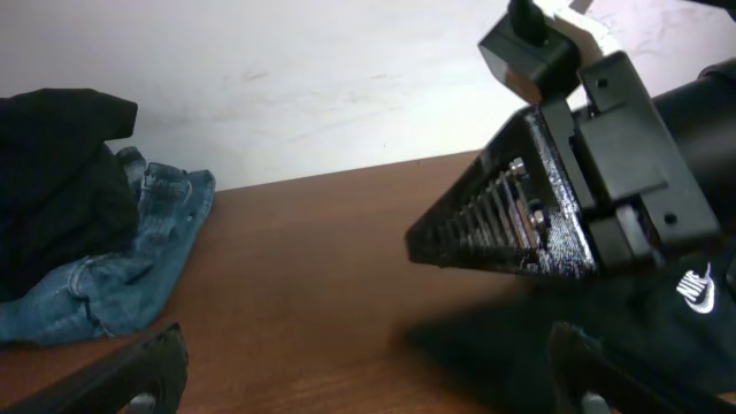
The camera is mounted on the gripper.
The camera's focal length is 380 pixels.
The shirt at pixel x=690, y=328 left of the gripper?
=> no
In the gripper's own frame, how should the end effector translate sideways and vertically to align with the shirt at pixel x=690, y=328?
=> 25.5 cm right; 14.2 cm down
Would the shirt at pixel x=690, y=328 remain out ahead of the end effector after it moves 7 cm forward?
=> yes
